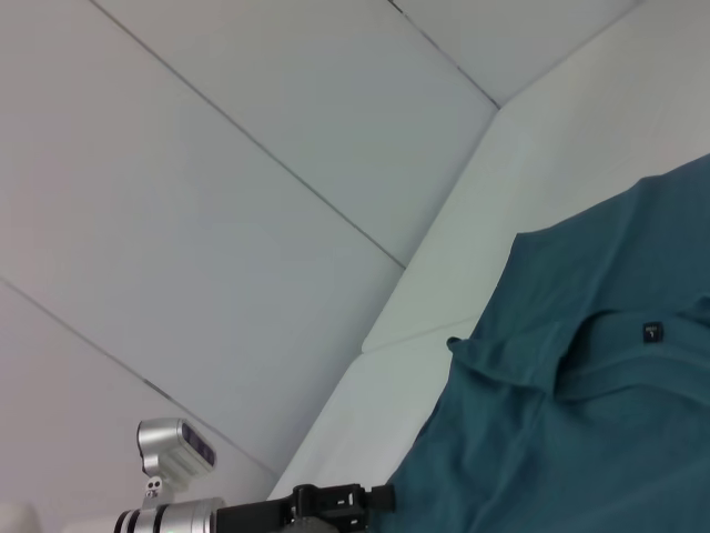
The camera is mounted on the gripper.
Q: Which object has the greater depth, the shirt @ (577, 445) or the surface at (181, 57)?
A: surface at (181, 57)
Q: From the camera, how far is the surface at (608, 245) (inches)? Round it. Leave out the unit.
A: 24
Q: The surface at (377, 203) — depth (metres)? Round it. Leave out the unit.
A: 1.14
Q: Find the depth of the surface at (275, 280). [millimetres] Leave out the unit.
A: 1052
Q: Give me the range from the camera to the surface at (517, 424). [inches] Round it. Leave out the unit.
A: 21
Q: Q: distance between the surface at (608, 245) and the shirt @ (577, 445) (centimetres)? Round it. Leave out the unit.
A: 21
